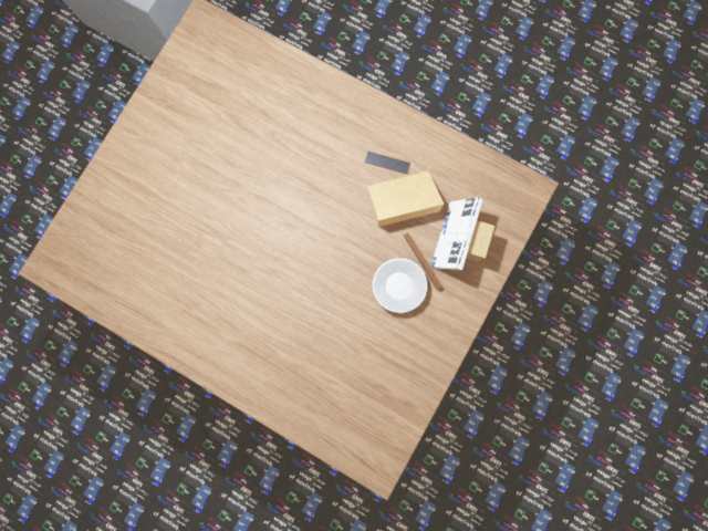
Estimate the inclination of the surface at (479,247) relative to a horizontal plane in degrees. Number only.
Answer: 0
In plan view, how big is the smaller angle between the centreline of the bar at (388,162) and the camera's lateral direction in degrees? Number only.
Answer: 17
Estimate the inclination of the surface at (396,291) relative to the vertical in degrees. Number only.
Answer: 89
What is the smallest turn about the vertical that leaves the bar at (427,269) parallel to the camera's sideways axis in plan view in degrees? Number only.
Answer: 59
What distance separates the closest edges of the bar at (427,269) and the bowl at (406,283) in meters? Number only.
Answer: 0.016
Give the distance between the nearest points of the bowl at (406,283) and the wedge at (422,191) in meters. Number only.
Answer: 0.090
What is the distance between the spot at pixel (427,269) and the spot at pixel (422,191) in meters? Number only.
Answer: 0.182
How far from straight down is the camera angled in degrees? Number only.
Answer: 7
